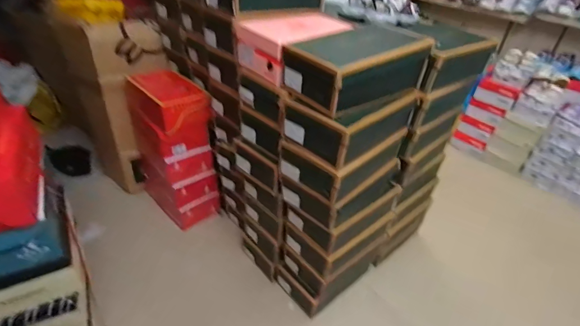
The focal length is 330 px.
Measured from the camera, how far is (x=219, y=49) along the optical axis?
1.042m

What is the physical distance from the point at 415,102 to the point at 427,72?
8.2cm

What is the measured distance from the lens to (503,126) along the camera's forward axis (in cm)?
191.2

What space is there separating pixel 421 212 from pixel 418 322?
0.440 m

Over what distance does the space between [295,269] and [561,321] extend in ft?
3.958

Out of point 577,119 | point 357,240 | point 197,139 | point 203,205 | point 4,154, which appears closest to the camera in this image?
point 4,154

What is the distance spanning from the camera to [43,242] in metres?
0.681

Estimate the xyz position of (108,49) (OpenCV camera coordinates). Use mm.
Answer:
(-665, -416, 1233)

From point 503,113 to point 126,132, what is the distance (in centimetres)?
196.3

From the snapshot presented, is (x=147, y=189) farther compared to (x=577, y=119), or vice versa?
(x=577, y=119)

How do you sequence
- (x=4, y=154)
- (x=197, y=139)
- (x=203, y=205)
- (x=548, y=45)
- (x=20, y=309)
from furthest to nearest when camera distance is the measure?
(x=548, y=45)
(x=203, y=205)
(x=197, y=139)
(x=20, y=309)
(x=4, y=154)

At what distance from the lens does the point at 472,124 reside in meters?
1.981

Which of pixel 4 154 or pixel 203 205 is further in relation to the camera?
pixel 203 205

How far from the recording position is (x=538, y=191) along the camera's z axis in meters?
1.864

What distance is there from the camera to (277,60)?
0.794m

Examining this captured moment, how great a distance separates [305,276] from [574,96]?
1.804 m

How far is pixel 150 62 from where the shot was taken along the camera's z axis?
1.366 m

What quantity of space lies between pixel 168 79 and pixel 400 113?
0.871m

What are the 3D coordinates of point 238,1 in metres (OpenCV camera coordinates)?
(-0.133, -0.418, 0.870)

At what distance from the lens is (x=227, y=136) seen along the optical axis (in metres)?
1.160

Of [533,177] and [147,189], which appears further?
[533,177]

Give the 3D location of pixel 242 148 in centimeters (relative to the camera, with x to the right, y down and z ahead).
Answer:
(-14.6, -4.4, 102.1)

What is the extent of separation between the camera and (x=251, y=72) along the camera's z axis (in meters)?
0.877
